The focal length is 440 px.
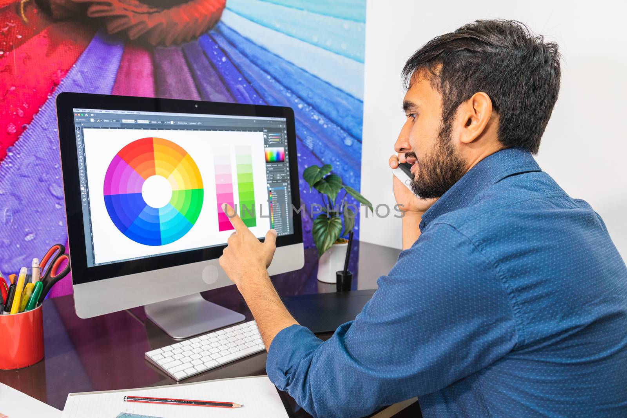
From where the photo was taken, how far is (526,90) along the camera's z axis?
2.59ft

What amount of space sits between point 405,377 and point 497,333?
0.13 meters

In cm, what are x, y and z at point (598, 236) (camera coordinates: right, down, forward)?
(46, 4, 70)

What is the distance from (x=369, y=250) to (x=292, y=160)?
70 cm

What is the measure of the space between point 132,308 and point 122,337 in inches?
7.8

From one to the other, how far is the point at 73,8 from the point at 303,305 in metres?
0.93

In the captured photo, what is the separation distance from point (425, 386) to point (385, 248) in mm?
1162

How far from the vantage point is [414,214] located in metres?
1.30

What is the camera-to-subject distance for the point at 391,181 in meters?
1.71

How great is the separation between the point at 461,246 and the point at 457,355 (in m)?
0.14

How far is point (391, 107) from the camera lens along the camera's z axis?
169cm

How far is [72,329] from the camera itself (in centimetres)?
96

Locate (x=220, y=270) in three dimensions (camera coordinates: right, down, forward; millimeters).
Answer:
(-218, 143, 1022)

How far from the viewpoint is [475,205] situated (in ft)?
2.11

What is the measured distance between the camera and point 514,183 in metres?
0.70

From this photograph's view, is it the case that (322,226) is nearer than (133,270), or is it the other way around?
(133,270)

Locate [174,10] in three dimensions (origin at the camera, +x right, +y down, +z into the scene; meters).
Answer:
(-0.40, -0.57, 1.26)

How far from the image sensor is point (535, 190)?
0.69m

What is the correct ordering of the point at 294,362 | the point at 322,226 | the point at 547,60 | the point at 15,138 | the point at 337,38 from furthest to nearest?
the point at 337,38, the point at 322,226, the point at 15,138, the point at 547,60, the point at 294,362

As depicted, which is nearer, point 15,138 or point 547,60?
point 547,60

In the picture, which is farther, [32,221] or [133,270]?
[32,221]

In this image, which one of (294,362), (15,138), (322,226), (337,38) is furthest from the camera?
(337,38)

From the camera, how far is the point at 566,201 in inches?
27.5
